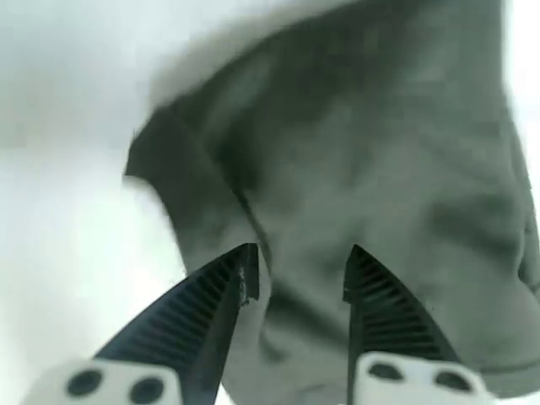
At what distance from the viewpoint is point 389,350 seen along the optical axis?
84mm

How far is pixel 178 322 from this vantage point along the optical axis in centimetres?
9.3

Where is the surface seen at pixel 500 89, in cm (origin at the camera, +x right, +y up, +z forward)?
(8.9, 4.5, 15.1)

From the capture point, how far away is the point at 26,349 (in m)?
0.202

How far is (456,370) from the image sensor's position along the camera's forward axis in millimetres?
76

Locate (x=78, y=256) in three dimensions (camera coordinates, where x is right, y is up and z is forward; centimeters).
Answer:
(-9.5, -2.5, 18.2)

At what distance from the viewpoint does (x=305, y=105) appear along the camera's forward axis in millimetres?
151

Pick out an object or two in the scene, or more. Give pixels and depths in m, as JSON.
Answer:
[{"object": "dark shirt", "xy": [380, 151], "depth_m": 0.157}]

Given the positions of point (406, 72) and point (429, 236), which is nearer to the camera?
point (406, 72)

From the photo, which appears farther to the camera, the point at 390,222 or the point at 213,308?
the point at 390,222

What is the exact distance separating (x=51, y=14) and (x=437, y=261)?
0.188 m

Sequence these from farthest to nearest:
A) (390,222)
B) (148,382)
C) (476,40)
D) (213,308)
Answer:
(390,222), (476,40), (213,308), (148,382)

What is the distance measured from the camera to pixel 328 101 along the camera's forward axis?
0.150 metres

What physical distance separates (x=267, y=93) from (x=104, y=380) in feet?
0.372

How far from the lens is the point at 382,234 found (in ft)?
0.562

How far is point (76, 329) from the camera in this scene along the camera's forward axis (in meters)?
0.198

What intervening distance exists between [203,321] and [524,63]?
153mm

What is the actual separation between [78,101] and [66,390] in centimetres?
12.1
